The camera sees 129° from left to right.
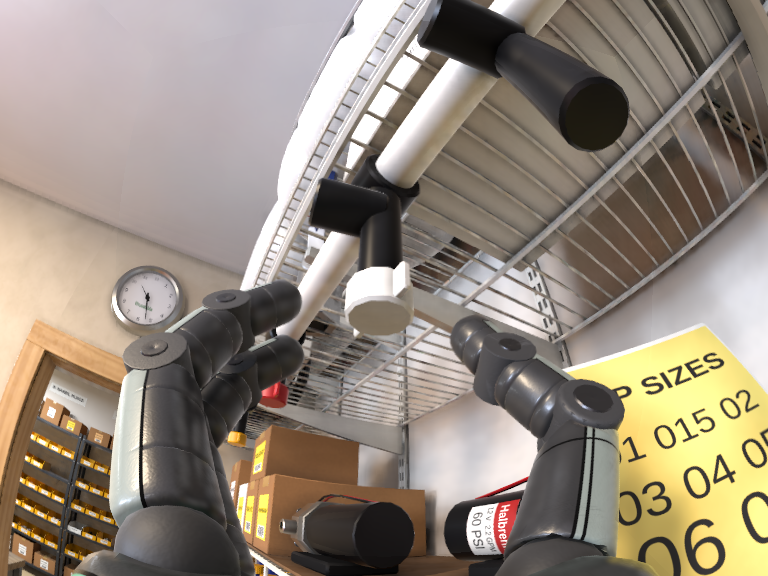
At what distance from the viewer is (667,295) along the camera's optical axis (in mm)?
322

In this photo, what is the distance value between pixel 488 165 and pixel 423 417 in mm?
582

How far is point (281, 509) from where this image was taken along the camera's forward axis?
0.42 meters

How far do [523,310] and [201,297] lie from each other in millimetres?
1306

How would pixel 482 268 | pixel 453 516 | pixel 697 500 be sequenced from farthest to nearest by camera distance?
pixel 482 268 > pixel 453 516 > pixel 697 500

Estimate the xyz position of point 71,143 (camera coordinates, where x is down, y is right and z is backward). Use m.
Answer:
(-0.595, -1.288, -0.897)

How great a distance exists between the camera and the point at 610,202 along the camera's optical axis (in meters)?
0.44

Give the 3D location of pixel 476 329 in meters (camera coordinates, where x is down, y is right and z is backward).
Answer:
(0.015, 0.032, -0.116)

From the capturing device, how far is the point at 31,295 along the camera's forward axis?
0.87 m

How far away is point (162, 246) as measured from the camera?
4.468ft

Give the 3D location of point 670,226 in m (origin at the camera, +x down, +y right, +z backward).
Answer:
(-0.082, 0.380, -0.336)

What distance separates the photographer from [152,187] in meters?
1.12

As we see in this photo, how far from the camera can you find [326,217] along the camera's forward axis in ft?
0.56

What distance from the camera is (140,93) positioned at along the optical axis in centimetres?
81.6

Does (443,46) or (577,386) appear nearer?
(577,386)

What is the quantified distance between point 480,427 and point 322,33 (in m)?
1.02

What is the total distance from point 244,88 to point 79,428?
13.734 feet

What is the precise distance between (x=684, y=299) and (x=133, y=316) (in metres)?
1.58

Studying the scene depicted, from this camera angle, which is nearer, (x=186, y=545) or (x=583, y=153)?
(x=186, y=545)

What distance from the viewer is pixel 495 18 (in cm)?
9.8

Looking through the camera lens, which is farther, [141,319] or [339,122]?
[141,319]

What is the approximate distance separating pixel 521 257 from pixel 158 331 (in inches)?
52.14

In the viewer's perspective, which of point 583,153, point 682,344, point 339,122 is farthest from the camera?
point 339,122
